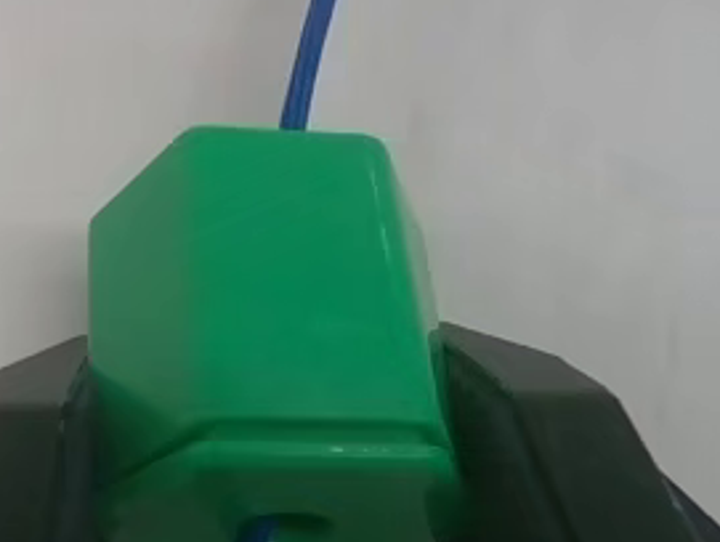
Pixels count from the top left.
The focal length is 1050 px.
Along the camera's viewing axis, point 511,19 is 5.3 in out.
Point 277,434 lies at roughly 3.0 in from the camera.
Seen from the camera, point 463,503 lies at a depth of 3.2 in.
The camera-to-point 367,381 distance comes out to 3.2 in.
